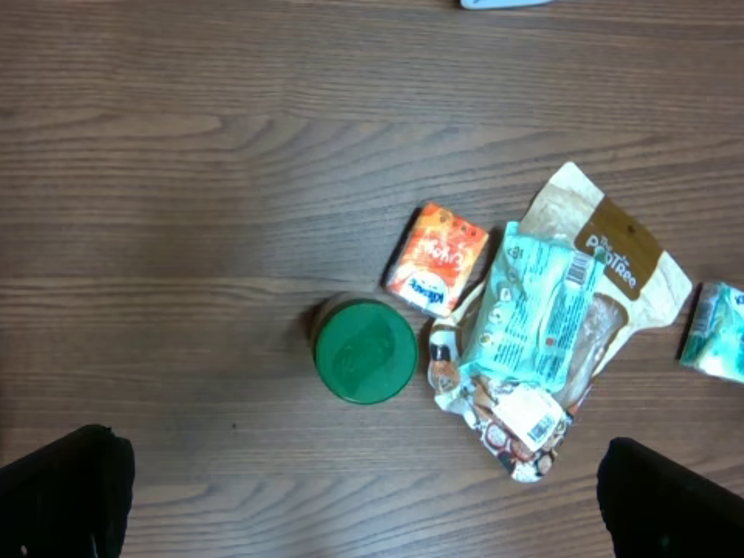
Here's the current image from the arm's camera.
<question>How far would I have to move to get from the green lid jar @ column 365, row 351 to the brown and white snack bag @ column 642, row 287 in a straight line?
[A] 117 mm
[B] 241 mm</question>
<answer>B</answer>
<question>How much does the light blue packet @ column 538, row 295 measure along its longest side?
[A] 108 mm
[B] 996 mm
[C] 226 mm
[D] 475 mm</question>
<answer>A</answer>
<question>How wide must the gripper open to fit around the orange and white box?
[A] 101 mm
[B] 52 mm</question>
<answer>B</answer>
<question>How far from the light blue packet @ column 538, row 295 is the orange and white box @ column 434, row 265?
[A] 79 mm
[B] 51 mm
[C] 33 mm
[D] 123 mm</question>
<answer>A</answer>
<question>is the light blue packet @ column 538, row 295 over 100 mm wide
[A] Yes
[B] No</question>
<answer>B</answer>
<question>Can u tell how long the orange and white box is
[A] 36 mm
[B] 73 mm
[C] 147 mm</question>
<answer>B</answer>
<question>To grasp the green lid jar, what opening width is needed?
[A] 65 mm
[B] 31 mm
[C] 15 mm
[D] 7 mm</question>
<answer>A</answer>
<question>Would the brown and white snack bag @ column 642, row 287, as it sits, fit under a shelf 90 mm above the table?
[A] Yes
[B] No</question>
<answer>A</answer>
